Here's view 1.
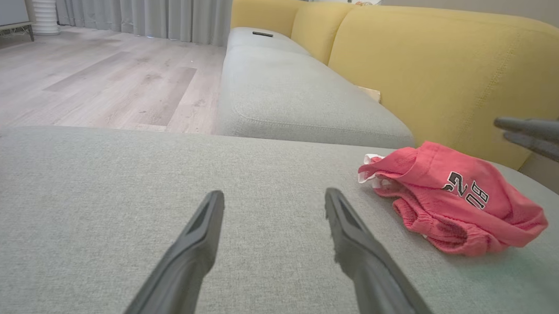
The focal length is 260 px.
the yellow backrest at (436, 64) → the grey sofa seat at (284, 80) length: 462 mm
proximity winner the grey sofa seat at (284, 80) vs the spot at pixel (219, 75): the grey sofa seat at (284, 80)
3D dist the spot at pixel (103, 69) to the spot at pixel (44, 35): 1392 mm
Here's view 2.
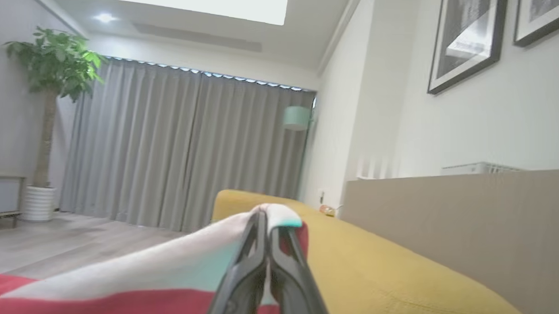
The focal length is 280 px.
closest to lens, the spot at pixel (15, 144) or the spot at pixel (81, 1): the spot at pixel (15, 144)
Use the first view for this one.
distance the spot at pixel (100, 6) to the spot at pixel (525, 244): 4234 mm
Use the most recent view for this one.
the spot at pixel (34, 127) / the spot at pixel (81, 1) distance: 1505 mm
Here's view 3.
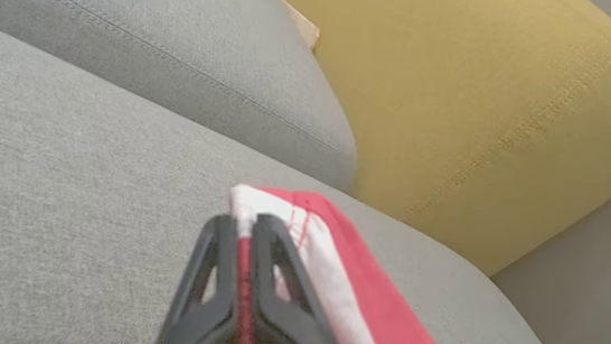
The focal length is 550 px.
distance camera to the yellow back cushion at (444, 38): 825 mm
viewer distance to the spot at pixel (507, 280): 956 mm
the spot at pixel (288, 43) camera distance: 791 mm
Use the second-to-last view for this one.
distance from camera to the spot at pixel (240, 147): 3771 mm
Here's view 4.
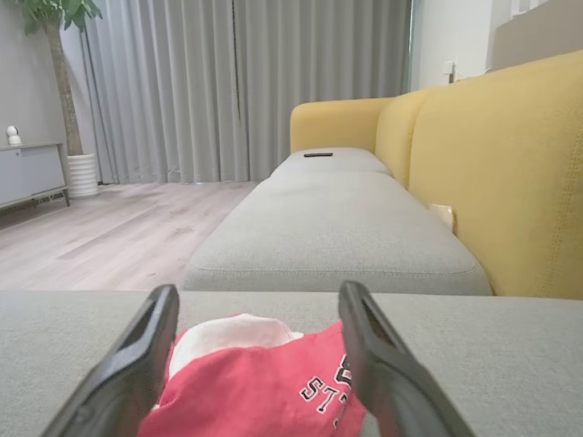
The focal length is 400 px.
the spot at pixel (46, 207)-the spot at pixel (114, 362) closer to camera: the spot at pixel (114, 362)
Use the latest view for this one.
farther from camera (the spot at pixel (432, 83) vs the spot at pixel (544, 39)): the spot at pixel (432, 83)
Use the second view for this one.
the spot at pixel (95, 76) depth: 3214 mm
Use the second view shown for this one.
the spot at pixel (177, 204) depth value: 3611 mm
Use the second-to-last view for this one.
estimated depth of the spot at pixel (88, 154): 249 mm
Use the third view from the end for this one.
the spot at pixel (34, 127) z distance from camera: 2983 mm
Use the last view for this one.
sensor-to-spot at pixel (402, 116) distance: 1890 mm
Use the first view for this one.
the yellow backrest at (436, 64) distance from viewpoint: 785 mm
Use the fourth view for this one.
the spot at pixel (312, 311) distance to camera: 448 mm
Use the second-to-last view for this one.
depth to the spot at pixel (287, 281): 89 mm
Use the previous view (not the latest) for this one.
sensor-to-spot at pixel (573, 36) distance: 725 mm
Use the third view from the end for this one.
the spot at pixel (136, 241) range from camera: 2751 mm
